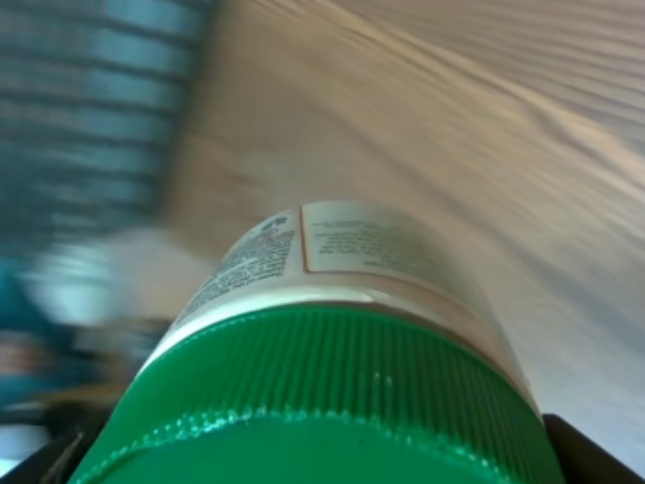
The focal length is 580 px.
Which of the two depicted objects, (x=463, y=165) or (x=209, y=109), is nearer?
(x=463, y=165)

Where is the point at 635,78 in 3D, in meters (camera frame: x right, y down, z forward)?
(0.145, -0.076, 0.262)

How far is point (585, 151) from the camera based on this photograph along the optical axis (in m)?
0.280

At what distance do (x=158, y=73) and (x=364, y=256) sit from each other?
1.617ft

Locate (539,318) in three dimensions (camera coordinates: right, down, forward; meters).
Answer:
(0.113, 0.040, 0.298)

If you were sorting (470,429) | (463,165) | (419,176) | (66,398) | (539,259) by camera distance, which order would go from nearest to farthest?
1. (470,429)
2. (539,259)
3. (463,165)
4. (419,176)
5. (66,398)

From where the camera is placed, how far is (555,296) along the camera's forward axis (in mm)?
292

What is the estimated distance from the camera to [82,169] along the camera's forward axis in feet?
1.791

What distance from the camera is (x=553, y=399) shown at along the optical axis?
0.958 ft

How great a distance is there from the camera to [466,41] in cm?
33.4

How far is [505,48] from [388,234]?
0.247 m

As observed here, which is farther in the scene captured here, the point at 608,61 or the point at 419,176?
the point at 419,176

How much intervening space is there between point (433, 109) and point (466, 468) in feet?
1.045

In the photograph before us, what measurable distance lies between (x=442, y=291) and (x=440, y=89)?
283mm

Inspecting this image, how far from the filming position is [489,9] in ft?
1.055

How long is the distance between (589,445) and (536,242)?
0.773 feet

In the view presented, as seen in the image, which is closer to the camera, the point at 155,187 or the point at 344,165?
the point at 344,165

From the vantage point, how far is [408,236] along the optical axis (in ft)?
0.375

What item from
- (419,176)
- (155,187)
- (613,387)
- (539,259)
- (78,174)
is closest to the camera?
(613,387)

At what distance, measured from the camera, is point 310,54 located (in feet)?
1.467

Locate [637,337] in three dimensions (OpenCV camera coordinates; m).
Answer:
(0.144, 0.044, 0.261)

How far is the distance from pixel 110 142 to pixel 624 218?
45.1 cm

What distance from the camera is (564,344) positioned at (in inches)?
11.34
